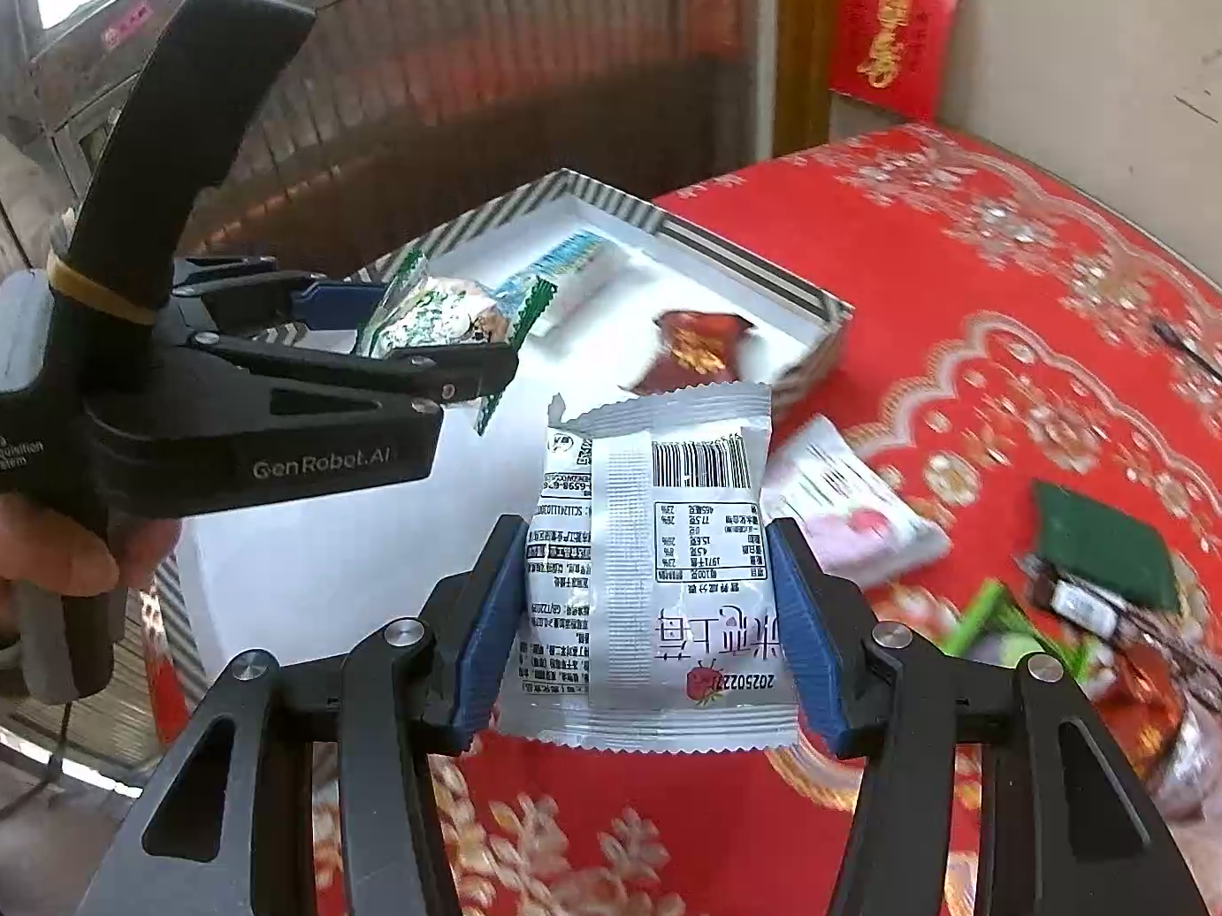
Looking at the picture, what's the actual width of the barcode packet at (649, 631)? About 4.9 cm
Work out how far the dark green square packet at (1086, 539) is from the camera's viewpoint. About 17.0 cm
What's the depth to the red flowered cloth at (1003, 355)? About 25.9 cm
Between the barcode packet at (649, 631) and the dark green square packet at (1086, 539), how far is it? About 20.0 cm
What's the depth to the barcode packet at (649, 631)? About 10.0 cm
